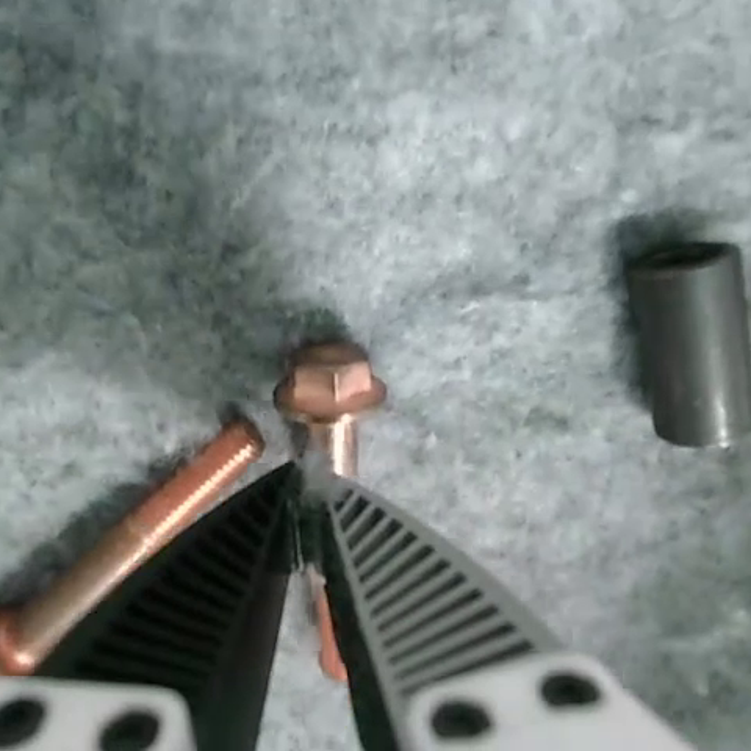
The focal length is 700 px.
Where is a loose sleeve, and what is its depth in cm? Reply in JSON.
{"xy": [692, 346], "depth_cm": 12.3}
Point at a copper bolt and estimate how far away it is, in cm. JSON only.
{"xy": [329, 387], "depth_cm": 12.4}
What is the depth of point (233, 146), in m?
0.121
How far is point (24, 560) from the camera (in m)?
0.144
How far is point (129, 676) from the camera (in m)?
0.081
